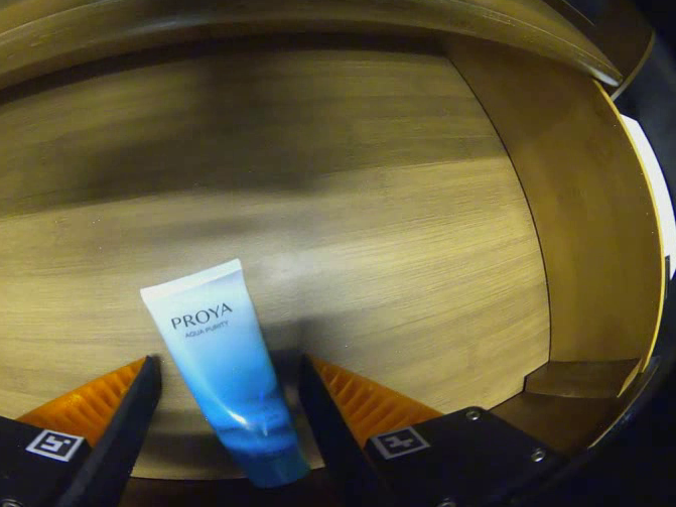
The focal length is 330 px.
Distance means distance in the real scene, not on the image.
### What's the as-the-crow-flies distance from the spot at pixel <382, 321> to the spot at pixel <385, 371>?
32 millimetres.

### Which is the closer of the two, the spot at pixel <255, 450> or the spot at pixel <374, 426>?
The spot at pixel <374, 426>.

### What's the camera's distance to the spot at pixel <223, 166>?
157 millimetres.

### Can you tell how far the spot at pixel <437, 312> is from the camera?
177 millimetres.

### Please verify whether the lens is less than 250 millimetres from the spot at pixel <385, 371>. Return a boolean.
True

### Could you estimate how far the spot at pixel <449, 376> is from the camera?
175 millimetres.

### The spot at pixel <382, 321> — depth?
168 millimetres.

